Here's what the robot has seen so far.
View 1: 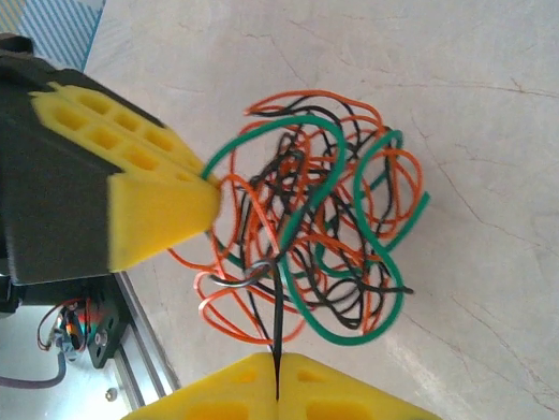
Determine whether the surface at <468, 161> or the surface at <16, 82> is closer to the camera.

surface at <16, 82>

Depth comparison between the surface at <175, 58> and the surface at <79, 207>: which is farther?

surface at <175, 58>

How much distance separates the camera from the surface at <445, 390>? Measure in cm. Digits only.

16.3

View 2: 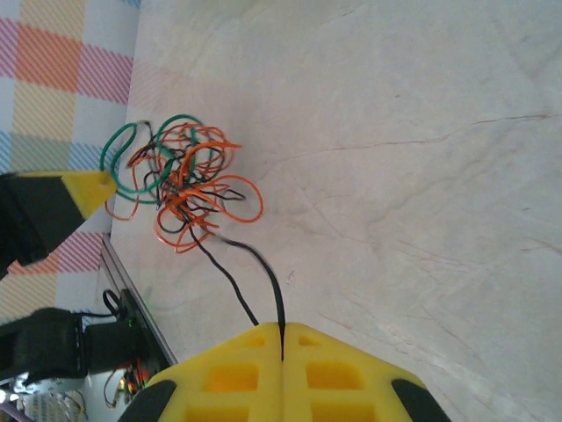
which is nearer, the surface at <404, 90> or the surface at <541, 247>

surface at <541, 247>

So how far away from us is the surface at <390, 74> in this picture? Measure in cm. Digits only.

17.6

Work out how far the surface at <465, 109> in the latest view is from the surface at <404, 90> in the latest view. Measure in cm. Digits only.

3.4

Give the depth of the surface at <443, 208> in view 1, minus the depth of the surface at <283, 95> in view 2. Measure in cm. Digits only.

-7.3

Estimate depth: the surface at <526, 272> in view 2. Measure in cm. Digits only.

12.5

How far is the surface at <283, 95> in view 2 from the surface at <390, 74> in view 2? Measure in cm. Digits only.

9.0

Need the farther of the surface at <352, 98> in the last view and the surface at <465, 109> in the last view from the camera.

surface at <352, 98> in the last view

